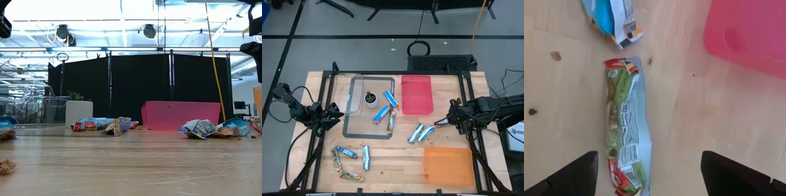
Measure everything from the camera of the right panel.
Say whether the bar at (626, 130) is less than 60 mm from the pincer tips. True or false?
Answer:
false
